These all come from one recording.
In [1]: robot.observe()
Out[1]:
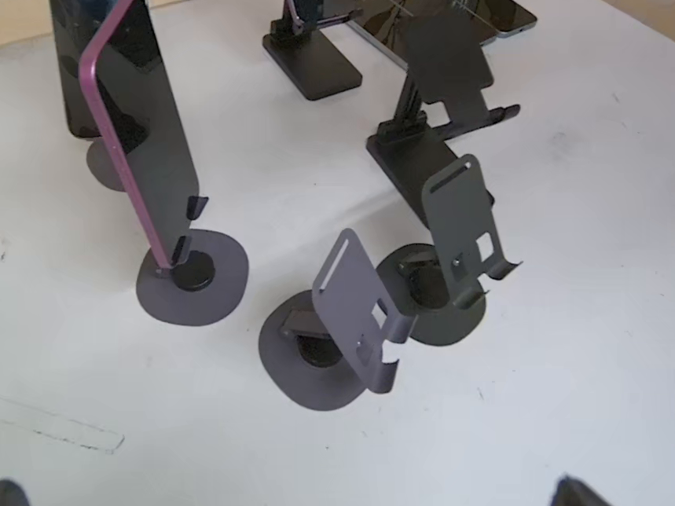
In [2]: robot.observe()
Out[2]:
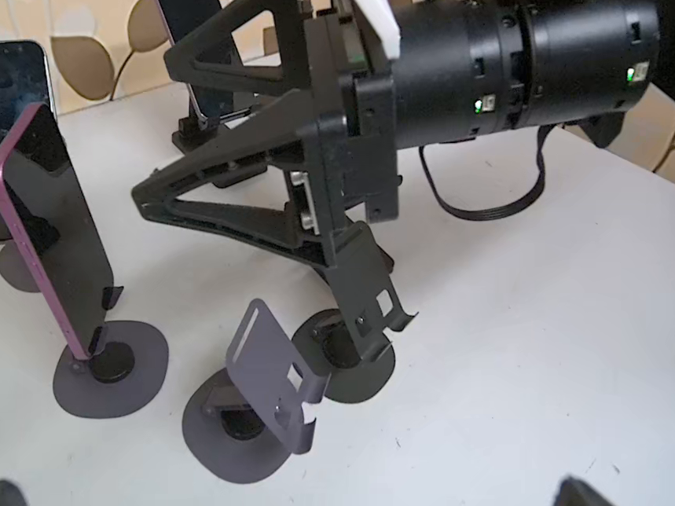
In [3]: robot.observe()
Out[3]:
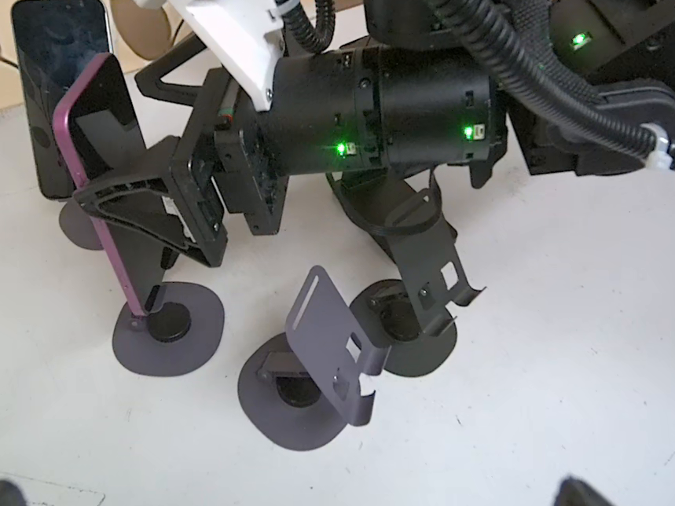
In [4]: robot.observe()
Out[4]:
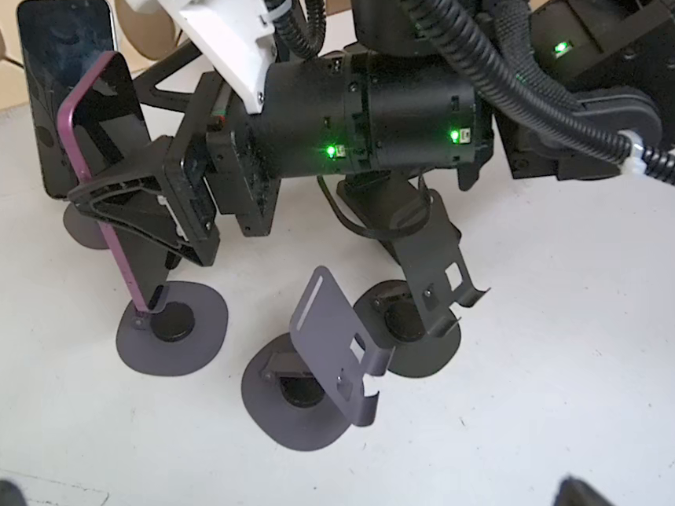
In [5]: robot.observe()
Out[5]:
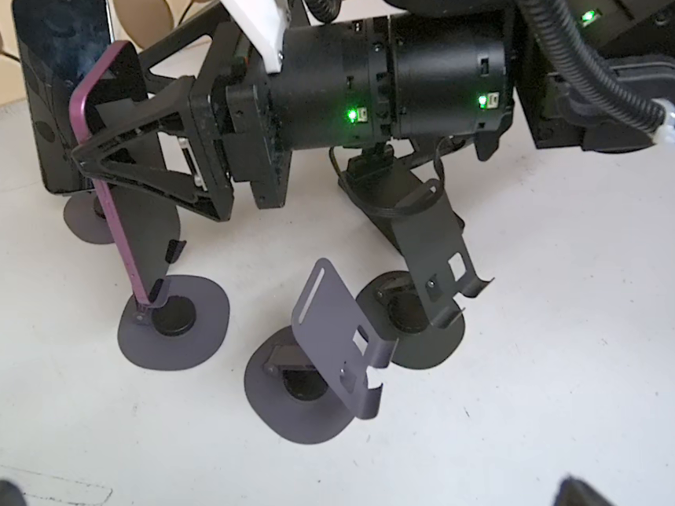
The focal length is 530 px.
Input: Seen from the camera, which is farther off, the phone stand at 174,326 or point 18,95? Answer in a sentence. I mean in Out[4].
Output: That's point 18,95.
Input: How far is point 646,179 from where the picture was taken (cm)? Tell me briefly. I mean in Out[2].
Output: 70.2 cm, roughly.
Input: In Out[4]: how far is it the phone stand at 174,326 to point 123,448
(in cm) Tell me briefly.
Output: About 8.7 cm, straight-line.
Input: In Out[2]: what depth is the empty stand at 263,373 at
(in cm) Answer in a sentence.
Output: It's about 33.2 cm away.
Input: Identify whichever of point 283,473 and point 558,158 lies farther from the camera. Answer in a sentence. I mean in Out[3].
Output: The farther one is point 283,473.
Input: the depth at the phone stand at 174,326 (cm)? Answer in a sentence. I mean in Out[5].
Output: The phone stand at 174,326 sits about 38.9 cm away.
